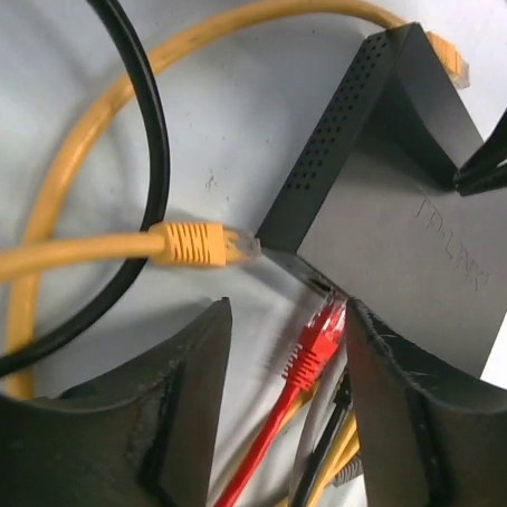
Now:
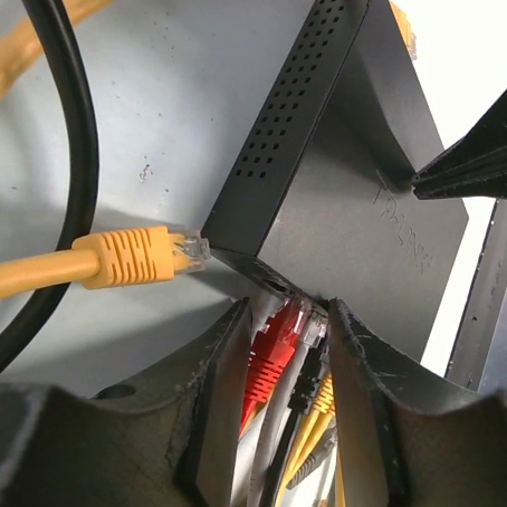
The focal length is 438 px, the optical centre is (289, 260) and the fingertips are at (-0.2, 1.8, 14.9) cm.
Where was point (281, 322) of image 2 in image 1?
[325, 319]
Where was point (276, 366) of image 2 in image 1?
[319, 358]
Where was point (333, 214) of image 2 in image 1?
[372, 222]
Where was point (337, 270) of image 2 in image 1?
[377, 274]
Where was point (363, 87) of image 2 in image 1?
[404, 111]
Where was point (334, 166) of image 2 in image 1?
[375, 181]
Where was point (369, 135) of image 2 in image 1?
[410, 154]
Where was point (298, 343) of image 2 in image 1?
[341, 340]
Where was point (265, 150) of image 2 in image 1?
[311, 166]
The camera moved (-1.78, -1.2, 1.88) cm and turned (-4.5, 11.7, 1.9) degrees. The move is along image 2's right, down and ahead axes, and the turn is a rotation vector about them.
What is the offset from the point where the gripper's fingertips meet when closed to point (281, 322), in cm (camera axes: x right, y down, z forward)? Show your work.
Match in image 1: (325, 319)
Lens distortion: small
With the camera's turn undone = (325, 319) rotated by (4.5, -11.7, -1.9) degrees = (237, 285)
Shift in x = 237 - 281 = -44 px
Pixels from centre = 237 - 289 = -52 px
Depth = (focal length * move right - pixels from centre * move ahead) / shift = (438 * (-1.78) - (-52) * 1.88) / (-44) = (-779.64 - (-97.76)) / (-44) = -681.88 / (-44) = 15.5 cm
Right of the camera = (x - centre x) * depth / focal length = (281 - 289) * 15.5 / 438 = -0.3 cm
Down from the camera = (y - centre y) * depth / focal length = (322 - 260) * 15.5 / 438 = 2.2 cm
Offset = (right, down, depth) - fingertips = (-0.3, 2.2, 15.5) - (-0.2, 1.8, 14.9) = (-0.1, 0.4, 0.6) cm
Between the fingers? yes
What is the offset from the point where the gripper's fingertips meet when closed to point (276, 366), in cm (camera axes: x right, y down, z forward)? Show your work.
Match in image 1: (319, 358)
Lens distortion: small
With the camera's turn undone = (319, 358) rotated by (4.5, -11.7, -1.9) degrees = (232, 323)
Shift in x = 232 - 276 = -44 px
Pixels from centre = 232 - 289 = -57 px
Depth = (focal length * move right - pixels from centre * move ahead) / shift = (438 * (-1.78) - (-57) * 1.88) / (-44) = (-779.64 - (-107.16)) / (-44) = -672.48 / (-44) = 15.3 cm
Right of the camera = (x - centre x) * depth / focal length = (276 - 289) * 15.3 / 438 = -0.5 cm
Down from the camera = (y - centre y) * depth / focal length = (366 - 260) * 15.3 / 438 = 3.7 cm
Offset = (right, down, depth) - fingertips = (-0.5, 3.7, 15.3) - (-0.2, 1.8, 14.9) = (-0.3, 1.9, 0.4) cm
Between the fingers? maybe
